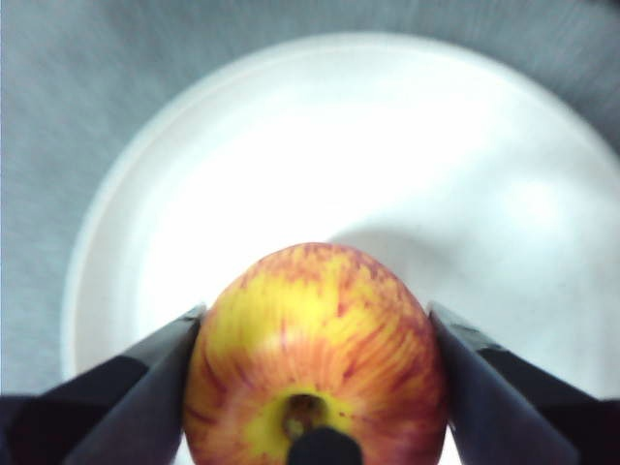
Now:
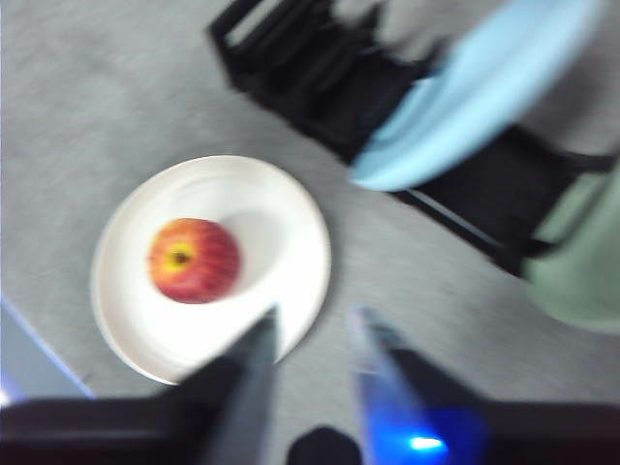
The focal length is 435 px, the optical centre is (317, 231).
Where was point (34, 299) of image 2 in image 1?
out of view
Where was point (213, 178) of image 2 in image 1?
[353, 95]
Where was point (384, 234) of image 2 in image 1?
out of view
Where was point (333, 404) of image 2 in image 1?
out of view
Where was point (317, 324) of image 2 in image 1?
out of view
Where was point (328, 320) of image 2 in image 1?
out of view
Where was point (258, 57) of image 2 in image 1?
out of view
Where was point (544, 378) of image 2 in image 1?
out of view
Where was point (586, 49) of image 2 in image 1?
out of view
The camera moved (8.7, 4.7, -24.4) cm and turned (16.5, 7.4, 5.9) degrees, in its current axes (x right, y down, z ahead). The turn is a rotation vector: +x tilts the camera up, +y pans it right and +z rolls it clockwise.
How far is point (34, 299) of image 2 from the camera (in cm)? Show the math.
Same point in image 1: out of view, so can't triangulate
Depth: about 40.1 cm
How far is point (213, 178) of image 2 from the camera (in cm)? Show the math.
Same point in image 1: (353, 95)
Lens distortion: small
With the camera's turn undone = (353, 95) rotated by (-16.5, -7.4, -5.9) degrees = (289, 224)
Parallax in x = 289 - 213 = 76 px
Pixels from centre = 289 - 317 = -28 px
Depth = (focal length * move right - pixels from centre * move ahead) / parallax = (435 * 8.7 - (-28) * (-24.4)) / 76 = (3784.5 - 683.2) / 76 = 3101.3 / 76 = 40.8 cm
